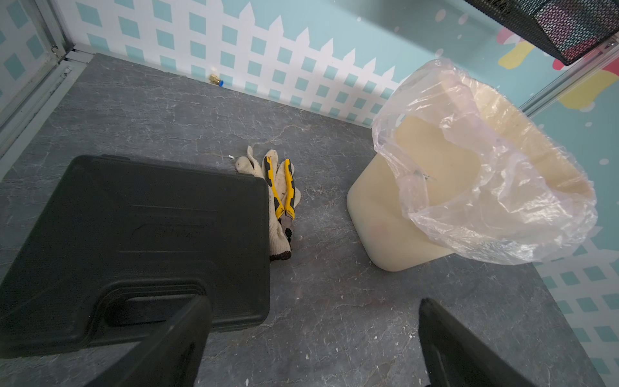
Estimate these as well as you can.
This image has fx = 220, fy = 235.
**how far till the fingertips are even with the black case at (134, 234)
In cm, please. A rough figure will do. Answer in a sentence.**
The approach depth from the fingertips to the black case at (134, 234) is about 12 cm.

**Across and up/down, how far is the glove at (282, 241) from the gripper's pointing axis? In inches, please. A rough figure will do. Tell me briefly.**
It's 2 in to the left and 5 in down.

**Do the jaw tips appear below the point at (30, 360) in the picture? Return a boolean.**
False.

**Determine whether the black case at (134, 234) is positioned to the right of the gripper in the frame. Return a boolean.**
false

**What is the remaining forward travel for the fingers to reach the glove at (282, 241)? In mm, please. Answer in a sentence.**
The approach depth from the fingertips to the glove at (282, 241) is about 196 mm.

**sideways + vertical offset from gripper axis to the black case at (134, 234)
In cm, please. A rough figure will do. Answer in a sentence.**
It's 19 cm to the left and 6 cm down in the gripper's frame.

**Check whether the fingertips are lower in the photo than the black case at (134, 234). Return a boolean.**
True.

